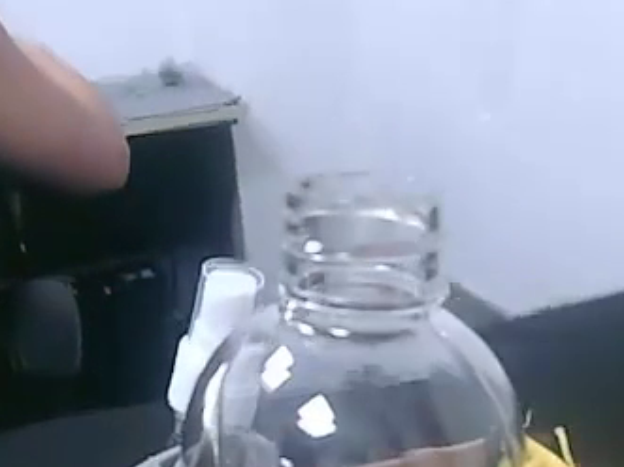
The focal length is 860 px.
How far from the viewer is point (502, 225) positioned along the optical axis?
132.8cm

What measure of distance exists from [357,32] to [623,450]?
1302 mm

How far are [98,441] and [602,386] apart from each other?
274 mm

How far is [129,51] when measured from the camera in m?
1.93

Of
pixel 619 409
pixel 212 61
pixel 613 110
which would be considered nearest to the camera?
pixel 619 409

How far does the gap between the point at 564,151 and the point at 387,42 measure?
0.48 metres

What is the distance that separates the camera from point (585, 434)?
0.43 metres

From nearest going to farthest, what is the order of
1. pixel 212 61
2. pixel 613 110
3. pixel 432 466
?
pixel 432 466 < pixel 613 110 < pixel 212 61

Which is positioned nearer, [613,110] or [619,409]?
[619,409]

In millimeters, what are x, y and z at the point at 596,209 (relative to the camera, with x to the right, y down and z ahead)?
(371, -30, 1125)

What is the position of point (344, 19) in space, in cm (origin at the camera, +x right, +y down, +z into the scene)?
(5.8, -38.4, 158.4)

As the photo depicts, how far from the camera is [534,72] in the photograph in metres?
1.19

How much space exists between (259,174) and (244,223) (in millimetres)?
126

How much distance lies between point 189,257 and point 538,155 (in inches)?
35.00

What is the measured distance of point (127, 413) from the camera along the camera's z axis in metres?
0.46

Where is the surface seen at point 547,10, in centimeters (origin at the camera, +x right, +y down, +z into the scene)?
(30.7, -29.0, 114.8)

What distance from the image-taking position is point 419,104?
1.48m

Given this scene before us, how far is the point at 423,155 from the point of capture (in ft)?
4.93

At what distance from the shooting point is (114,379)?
1591mm

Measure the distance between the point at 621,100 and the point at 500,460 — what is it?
3.377 ft

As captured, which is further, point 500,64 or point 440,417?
point 500,64

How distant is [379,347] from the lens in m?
0.10
